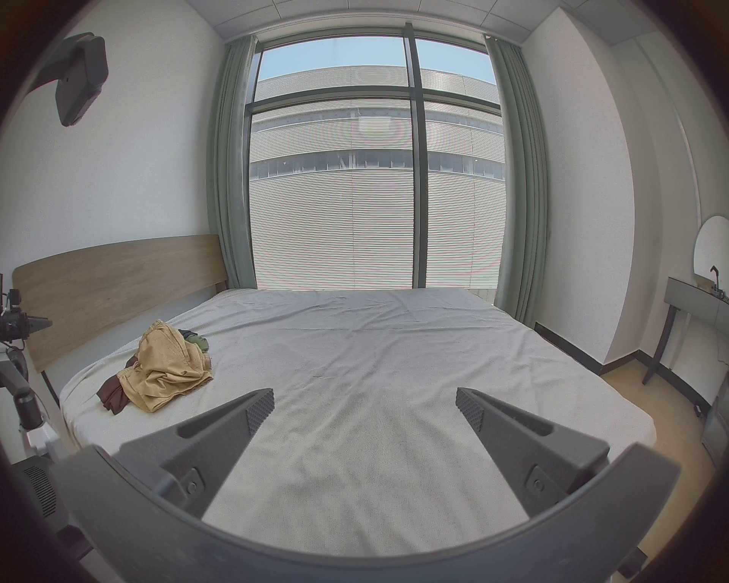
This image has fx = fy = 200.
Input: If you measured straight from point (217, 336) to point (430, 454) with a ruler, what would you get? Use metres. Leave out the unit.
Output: 0.901
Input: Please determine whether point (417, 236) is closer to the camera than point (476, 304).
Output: Nope.
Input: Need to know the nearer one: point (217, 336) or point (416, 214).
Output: point (217, 336)
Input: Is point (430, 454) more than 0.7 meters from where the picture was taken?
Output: Nope.
